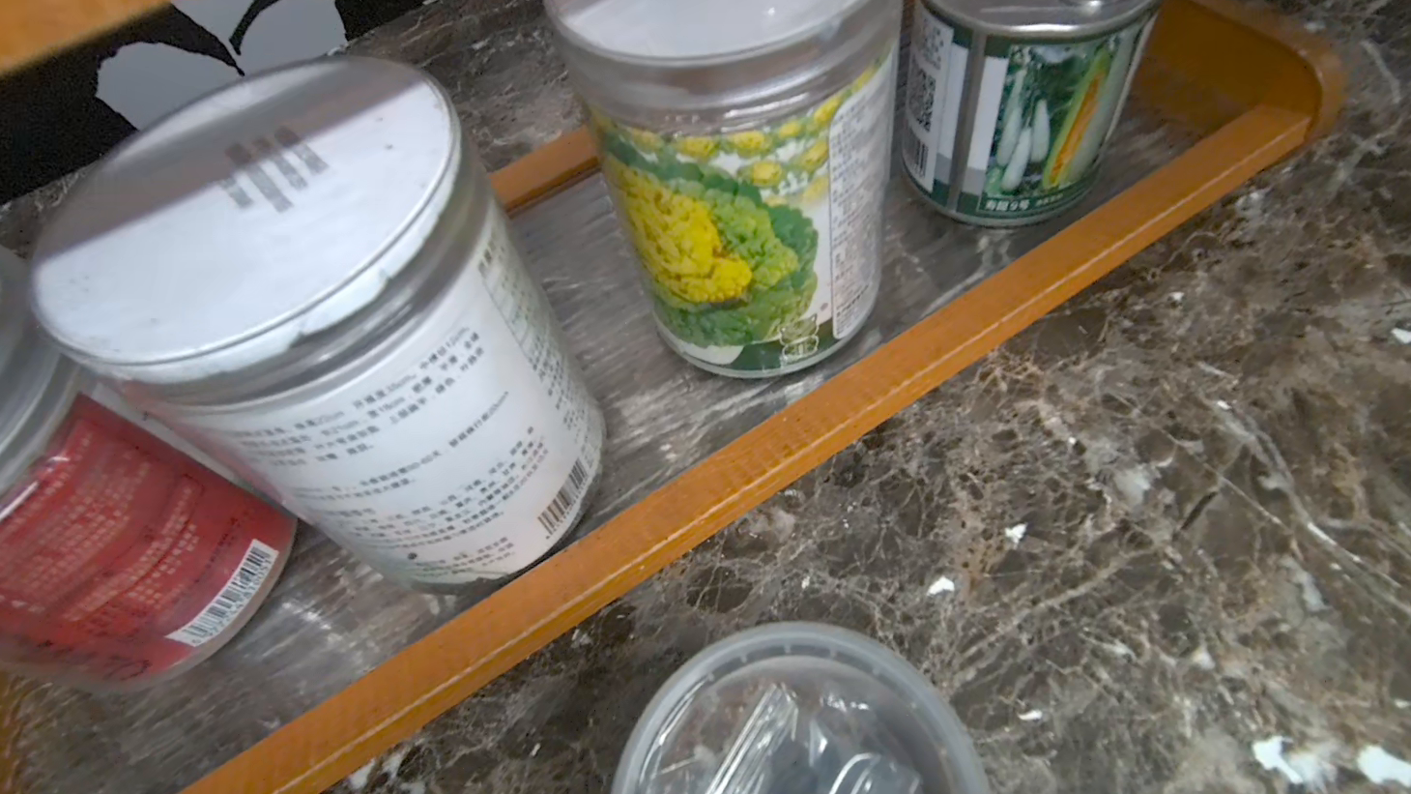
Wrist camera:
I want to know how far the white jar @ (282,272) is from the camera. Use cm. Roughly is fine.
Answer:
11 cm.
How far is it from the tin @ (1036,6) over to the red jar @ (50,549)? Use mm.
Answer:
283 mm.
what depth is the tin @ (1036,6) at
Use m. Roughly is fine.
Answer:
0.19 m.
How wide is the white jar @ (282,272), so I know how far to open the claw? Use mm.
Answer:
82 mm.
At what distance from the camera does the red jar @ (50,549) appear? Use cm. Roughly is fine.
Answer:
15 cm.
